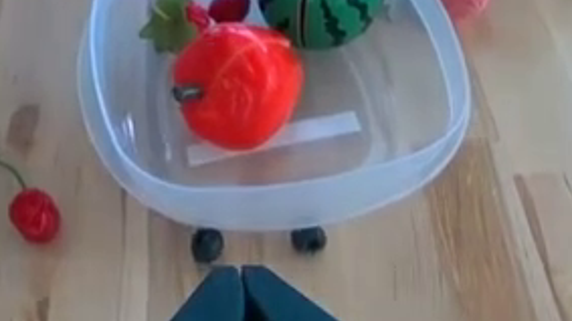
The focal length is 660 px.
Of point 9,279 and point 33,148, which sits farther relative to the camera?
point 33,148

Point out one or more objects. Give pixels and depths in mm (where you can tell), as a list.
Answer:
- strawberry [176,17]: 348 mm
- clear round tupperware [114,120]
- red tomato [237,83]: 302 mm

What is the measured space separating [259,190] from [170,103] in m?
0.07

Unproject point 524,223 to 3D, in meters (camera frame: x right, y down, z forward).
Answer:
(0.108, 0.029, 0.321)

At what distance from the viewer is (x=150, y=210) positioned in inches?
12.32

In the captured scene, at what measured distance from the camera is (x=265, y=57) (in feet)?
0.99

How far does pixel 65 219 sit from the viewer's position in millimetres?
305

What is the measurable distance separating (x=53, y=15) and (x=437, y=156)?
0.23 meters

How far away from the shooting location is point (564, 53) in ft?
1.26

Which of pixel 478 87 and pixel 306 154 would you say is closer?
pixel 306 154

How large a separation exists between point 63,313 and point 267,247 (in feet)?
0.32

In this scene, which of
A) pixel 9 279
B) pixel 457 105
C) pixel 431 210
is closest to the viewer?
pixel 9 279

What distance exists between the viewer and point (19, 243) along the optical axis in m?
0.29

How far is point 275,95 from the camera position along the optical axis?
0.998 feet

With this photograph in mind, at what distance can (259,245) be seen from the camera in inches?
12.01

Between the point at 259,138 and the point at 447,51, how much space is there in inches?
4.91

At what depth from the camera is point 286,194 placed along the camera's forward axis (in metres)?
0.32

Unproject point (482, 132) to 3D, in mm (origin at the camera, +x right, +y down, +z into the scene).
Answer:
(96, -14, 350)
